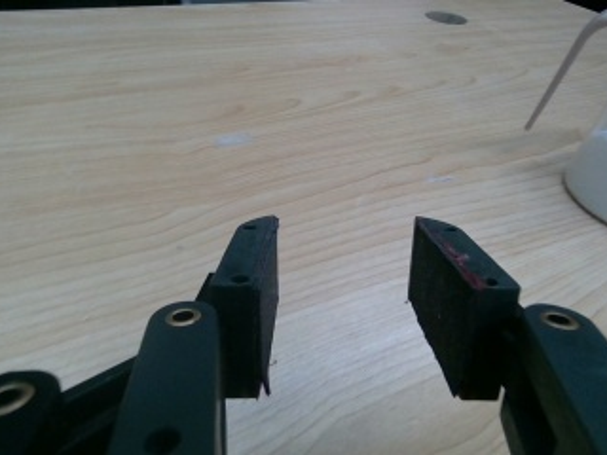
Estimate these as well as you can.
Give the depth of pixel (44, 99) relative to the camera.
Answer:
around 0.272 m
Is pixel (509, 391) nearer to the camera than pixel (192, 35), or the other way round?
Answer:
pixel (509, 391)
What's the depth to pixel (90, 304)?
Answer:
around 0.160 m
How far into the scene is pixel (363, 296), counting from the camera?
Answer:
around 0.173 m
